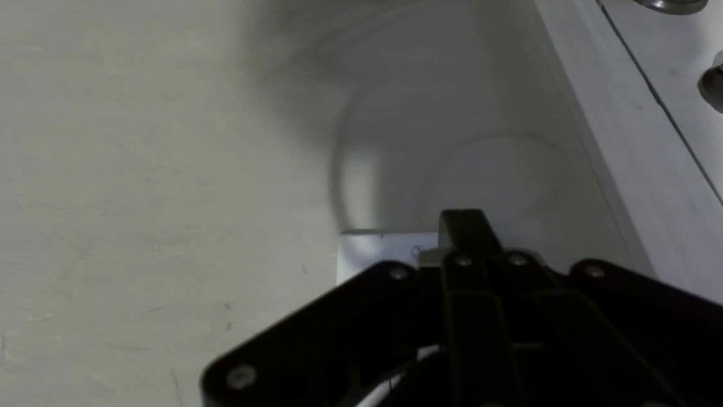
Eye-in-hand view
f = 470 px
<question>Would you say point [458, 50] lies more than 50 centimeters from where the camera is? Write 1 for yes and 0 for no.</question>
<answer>0</answer>
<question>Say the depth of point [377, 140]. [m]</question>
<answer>about 0.285 meters</answer>
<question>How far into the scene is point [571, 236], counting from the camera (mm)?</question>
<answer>about 237 millimeters</answer>
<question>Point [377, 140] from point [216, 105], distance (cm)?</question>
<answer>about 10.9 centimeters</answer>
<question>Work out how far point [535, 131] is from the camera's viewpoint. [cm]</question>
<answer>about 28.7 centimeters</answer>
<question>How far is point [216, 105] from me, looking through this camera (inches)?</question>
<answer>about 12.1 inches</answer>
